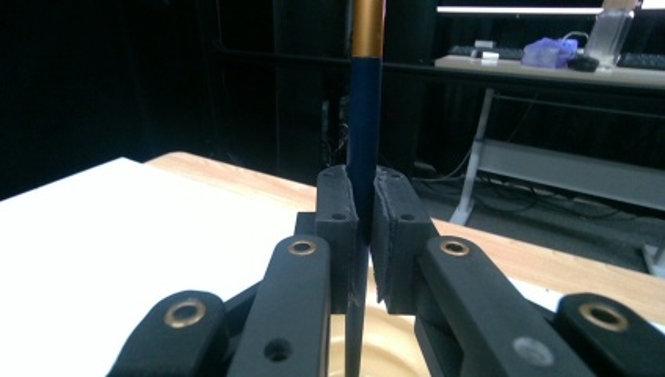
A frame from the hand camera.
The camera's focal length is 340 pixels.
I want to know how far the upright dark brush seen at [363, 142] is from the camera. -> 0.09 m
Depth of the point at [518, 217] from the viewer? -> 1.67 m
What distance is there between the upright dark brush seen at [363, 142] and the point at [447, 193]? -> 1.86 m
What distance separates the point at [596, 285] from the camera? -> 0.32 m
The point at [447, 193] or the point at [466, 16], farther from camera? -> the point at [447, 193]
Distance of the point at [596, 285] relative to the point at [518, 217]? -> 1.51 m
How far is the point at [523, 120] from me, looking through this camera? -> 1.44 m
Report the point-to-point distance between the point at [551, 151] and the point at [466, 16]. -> 0.66 m
